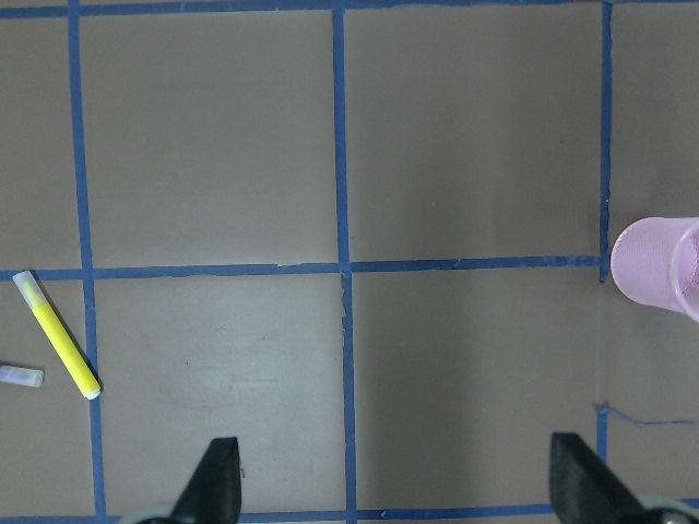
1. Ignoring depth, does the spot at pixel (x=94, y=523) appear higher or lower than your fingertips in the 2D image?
The spot at pixel (x=94, y=523) is lower in the 2D image.
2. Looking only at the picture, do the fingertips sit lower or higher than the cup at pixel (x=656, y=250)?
The fingertips are lower in the picture.
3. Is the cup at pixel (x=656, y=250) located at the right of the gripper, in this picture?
Yes.
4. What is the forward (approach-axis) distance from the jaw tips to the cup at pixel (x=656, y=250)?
The cup at pixel (x=656, y=250): 24.4 cm.
